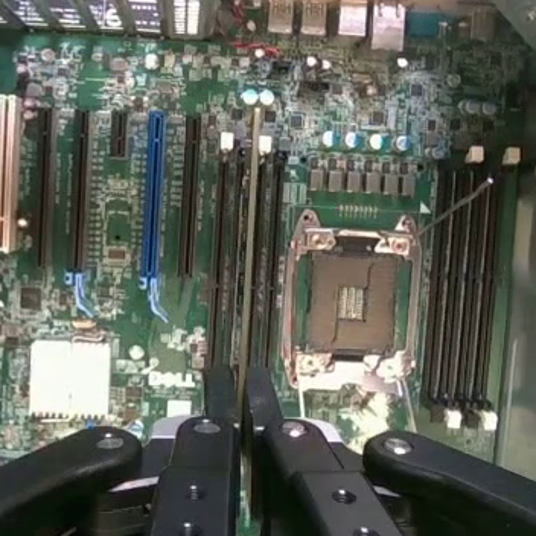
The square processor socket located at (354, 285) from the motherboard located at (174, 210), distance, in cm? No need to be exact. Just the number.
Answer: 11
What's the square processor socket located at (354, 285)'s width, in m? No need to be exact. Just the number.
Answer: 0.05
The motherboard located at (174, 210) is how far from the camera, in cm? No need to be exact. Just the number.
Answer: 34
